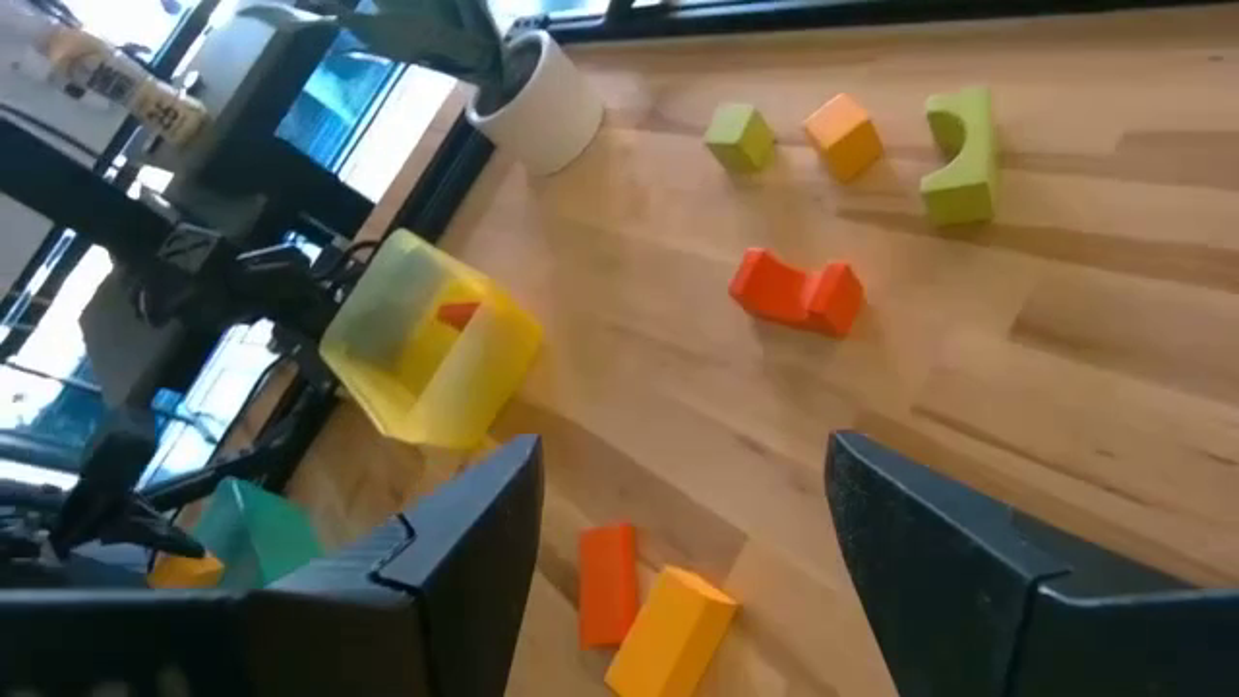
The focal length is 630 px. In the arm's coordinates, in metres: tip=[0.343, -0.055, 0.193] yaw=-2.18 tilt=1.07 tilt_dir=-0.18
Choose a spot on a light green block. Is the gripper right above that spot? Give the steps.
Light green block: pixel (961, 186)
Where the gripper would land: (970, 618)
Offset right in the image ~ 0.051 m
Offset up in the image ~ 0.178 m
Image right, in the arm's axes = (cos(yaw), sin(yaw)) = (cos(-2.18), sin(-2.18)) = (-0.572, -0.820)
Image up, in the arm's axes = (-sin(yaw), cos(yaw)) = (0.820, -0.572)
Move = offset right * image right + offset up * image up = 0.051 * (-0.572, -0.820) + 0.178 * (0.820, -0.572) = (0.117, -0.144) m
Target = tip + move = (0.343, -0.055) + (0.117, -0.144) = (0.460, -0.199) m
Length of the move = sqrt(0.117**2 + (-0.144)**2) = 0.186 m
Lined up (within 0.02 m)? 0.186 >= 0.02, so no
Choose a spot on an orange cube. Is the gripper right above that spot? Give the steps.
Orange cube: pixel (841, 132)
Where the gripper would land: (970, 618)
Offset right in the image ~ 0.007 m, ignoring height (the point only appears left of the landing spot because of the viewpoint)
Offset up in the image ~ 0.245 m
Image right, in the arm's axes = (cos(yaw), sin(yaw)) = (cos(-2.18), sin(-2.18)) = (-0.572, -0.820)
Image up, in the arm's axes = (-sin(yaw), cos(yaw)) = (0.820, -0.572)
Move = offset right * image right + offset up * image up = 0.007 * (-0.572, -0.820) + 0.245 * (0.820, -0.572) = (0.197, -0.146) m
Target = tip + move = (0.343, -0.055) + (0.197, -0.146) = (0.540, -0.201) m
Length of the move = sqrt(0.197**2 + (-0.146)**2) = 0.245 m
Lined up (within 0.02 m)? 0.245 >= 0.02, so no
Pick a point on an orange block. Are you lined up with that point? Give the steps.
Orange block: pixel (608, 543)
Where the gripper would land: (970, 618)
Offset right in the image ~ -0.166 m
Offset up in the image ~ 0.051 m
Image right, in the arm's axes = (cos(yaw), sin(yaw)) = (cos(-2.18), sin(-2.18)) = (-0.572, -0.820)
Image up, in the arm's axes = (-sin(yaw), cos(yaw)) = (0.820, -0.572)
Move = offset right * image right + offset up * image up = -0.166 * (-0.572, -0.820) + 0.051 * (0.820, -0.572) = (0.137, 0.107) m
Target = tip + move = (0.343, -0.055) + (0.137, 0.107) = (0.480, 0.052) m
Length of the move = sqrt(0.137**2 + 0.107**2) = 0.174 m
Lined up (within 0.02 m)? 0.174 >= 0.02, so no
